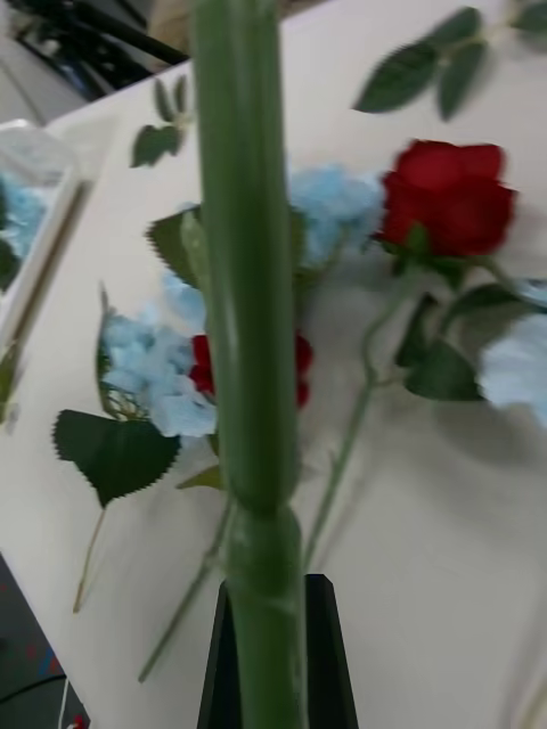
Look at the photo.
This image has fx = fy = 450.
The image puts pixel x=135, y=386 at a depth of 329 millimeters.
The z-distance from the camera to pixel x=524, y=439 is 235 millimeters.
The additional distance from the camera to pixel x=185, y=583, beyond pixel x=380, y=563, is 95 millimeters.
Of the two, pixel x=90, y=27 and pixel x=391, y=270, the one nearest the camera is pixel x=391, y=270.
